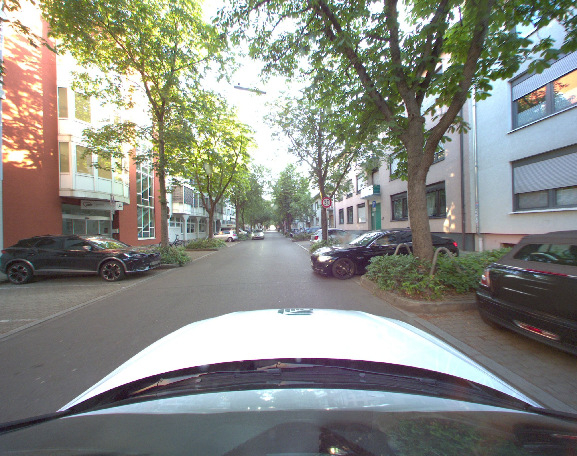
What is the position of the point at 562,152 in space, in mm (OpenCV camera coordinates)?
(8393, -2264, 6704)

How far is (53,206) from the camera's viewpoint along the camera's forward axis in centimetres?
1090

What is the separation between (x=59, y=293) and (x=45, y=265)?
78.8 inches

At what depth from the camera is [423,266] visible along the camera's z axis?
14.6 feet

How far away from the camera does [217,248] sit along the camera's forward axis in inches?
657

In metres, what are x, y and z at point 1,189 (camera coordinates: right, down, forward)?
(-11.64, -1.46, 8.64)

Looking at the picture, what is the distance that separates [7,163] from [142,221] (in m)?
9.79

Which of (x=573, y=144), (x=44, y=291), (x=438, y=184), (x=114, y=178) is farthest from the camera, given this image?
(x=114, y=178)

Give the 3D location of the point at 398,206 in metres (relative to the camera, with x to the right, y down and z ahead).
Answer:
(8.00, -1.48, 16.27)

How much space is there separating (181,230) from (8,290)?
831 inches

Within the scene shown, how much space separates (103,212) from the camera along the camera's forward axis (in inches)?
612

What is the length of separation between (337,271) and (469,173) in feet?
27.1

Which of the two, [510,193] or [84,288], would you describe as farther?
[510,193]

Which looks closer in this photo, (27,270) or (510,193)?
(27,270)

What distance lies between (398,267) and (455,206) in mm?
8310

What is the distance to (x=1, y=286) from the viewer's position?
21.4 feet

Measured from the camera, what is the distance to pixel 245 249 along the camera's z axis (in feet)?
56.3

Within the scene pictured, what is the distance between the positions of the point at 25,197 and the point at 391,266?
15179 millimetres

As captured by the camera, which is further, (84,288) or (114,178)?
(114,178)

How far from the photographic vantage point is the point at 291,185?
3510 centimetres

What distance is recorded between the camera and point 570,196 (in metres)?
6.67

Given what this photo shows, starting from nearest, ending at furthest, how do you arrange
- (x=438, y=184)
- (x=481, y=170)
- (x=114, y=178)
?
1. (x=481, y=170)
2. (x=438, y=184)
3. (x=114, y=178)

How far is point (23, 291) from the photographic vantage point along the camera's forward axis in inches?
234
